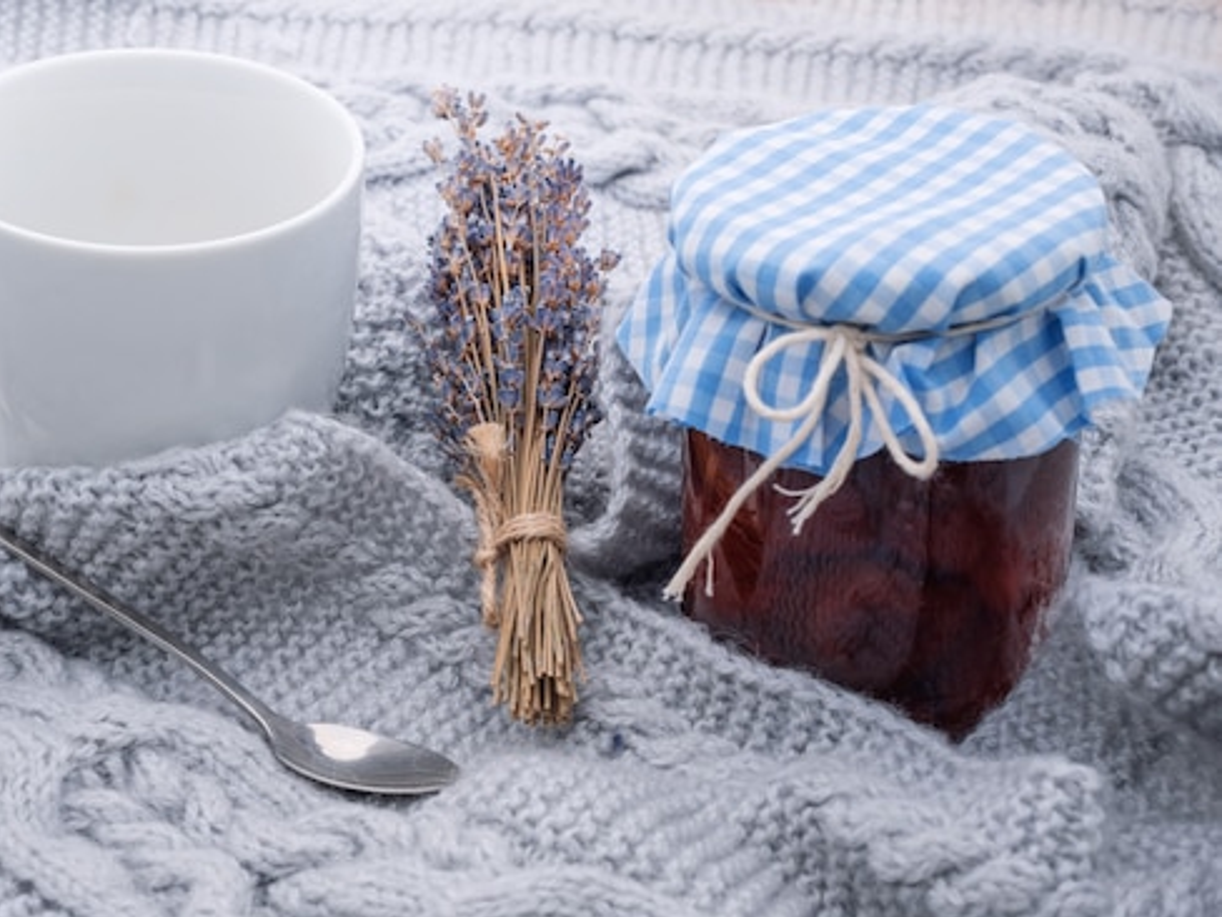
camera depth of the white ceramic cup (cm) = 59.6
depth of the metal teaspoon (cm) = 62.2
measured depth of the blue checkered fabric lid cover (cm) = 55.6
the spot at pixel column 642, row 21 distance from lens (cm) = 81.2
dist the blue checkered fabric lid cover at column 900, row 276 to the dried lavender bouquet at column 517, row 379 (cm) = 10.4
